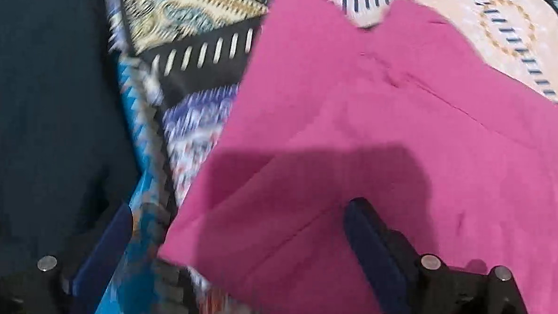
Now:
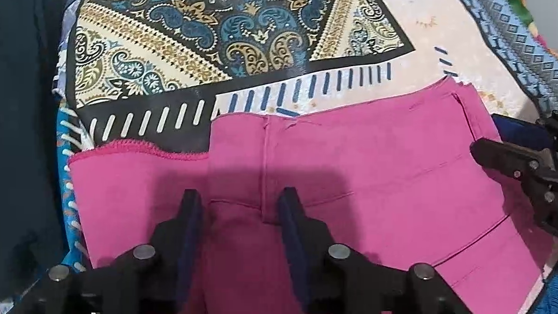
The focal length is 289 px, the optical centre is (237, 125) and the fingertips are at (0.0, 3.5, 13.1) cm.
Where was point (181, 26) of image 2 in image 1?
out of view
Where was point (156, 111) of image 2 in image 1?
[211, 43]
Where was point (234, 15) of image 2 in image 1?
out of view
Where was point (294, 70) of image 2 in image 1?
out of view
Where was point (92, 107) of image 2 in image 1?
[151, 50]
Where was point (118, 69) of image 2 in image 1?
[169, 17]
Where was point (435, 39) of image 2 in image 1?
out of view
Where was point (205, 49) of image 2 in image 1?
out of view
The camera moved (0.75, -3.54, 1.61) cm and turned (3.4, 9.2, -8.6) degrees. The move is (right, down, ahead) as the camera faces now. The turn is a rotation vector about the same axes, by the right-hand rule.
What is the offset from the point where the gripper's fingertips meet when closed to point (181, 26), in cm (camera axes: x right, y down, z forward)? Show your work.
Same point in image 1: out of view, so can't triangulate
Depth by eye ≈ 16.7 cm
Right of the camera ≈ -3.4 cm
Down from the camera ≈ -6.1 cm
Offset = (right, down, depth) − fingertips = (-3.4, -6.1, 16.7) − (0.0, 3.5, 13.1) = (-3.4, -9.6, 3.6) cm
Would the fingertips close on that exact spot? no
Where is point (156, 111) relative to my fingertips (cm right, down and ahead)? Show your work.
Same point in image 1: (211, 43)
Lens distortion: small
Without the rotation = (211, 43) rotated by (-3.4, -9.2, 8.6) degrees = (176, 53)
Shift in y = 53 − 111 = -58 px
Pixels from centre = 53 − 125 = -72 px
Depth = (focal length × move down − pixels from centre × move ahead) / shift = (289 × (-3.54) − (-72) × 1.61) / (-58) = (-1023.06 − (-115.92)) / (-58) = -907.14 / (-58) = 15.6 cm
Right of the camera = (x − centre x) × depth / focal length = (156 − 237) × 15.6 / 289 = -4.4 cm
Down from the camera = (y − centre y) × depth / focal length = (111 − 125) × 15.6 / 289 = -0.8 cm
Offset = (right, down, depth) − fingertips = (-4.4, -0.8, 15.6) − (0.0, 3.5, 13.1) = (-4.4, -4.3, 2.5) cm
Would the fingertips close on that exact spot? no
